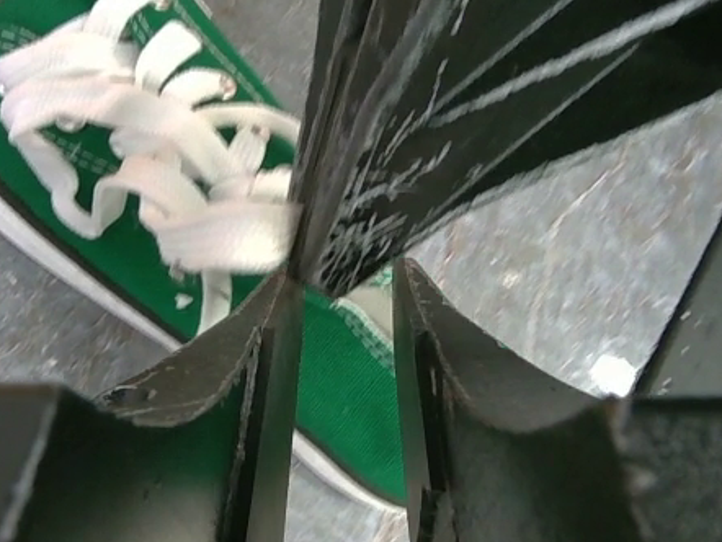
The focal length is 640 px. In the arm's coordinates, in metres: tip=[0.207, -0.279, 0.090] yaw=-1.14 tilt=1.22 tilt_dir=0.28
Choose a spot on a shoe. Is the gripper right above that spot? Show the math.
Shoe: at (53, 66)
Spot straight below the gripper: (347, 274)
Offset right in the picture ≈ -0.071 m
Offset up in the picture ≈ 0.052 m
Picture right, in the arm's axes = (cos(yaw), sin(yaw)) = (cos(-1.14), sin(-1.14)) = (0.418, -0.909)
Picture up, in the arm's axes = (-sin(yaw), cos(yaw)) = (0.909, 0.418)
Move = offset right × picture right + offset up × picture up = -0.071 × (0.418, -0.909) + 0.052 × (0.909, 0.418) = (0.018, 0.086) m
Goal = tip + move = (0.207, -0.279) + (0.018, 0.086) = (0.225, -0.193) m
Length of the move = √(0.018² + 0.086²) = 0.088 m
Lined up (within 0.02 m)? 0.088 ≥ 0.02, so no
